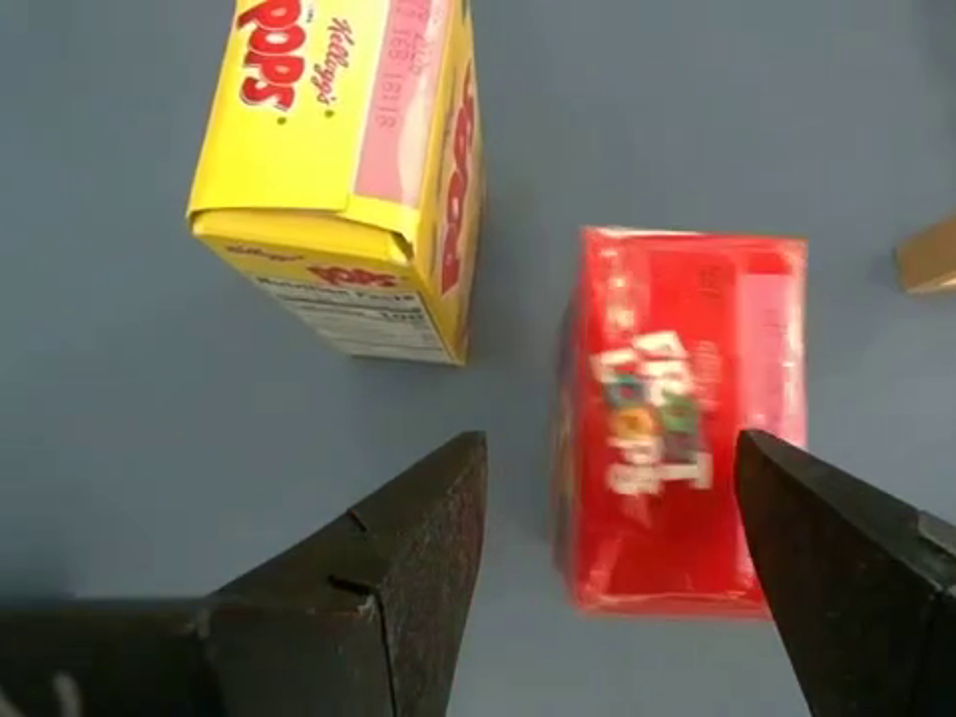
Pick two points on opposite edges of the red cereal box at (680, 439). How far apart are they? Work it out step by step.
True span ≈ 6.5 cm
Opposite edges: (671, 613), (691, 233)
Span in the image = √((691 − 671)² + (613 − 233)²) = 381 px
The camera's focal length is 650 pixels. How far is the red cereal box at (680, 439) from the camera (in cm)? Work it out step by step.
Distance from the camera = focal length × true span / span in the image = 650 × 6.5 / 381 = 11.1 cm
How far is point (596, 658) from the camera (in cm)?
21.4
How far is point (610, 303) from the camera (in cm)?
11.3
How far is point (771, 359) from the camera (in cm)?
11.3
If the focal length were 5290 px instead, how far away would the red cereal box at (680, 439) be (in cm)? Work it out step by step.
Distance from the camera = focal length × true span / span in the image = 5290 × 6.5 / 381 = 90.2 cm
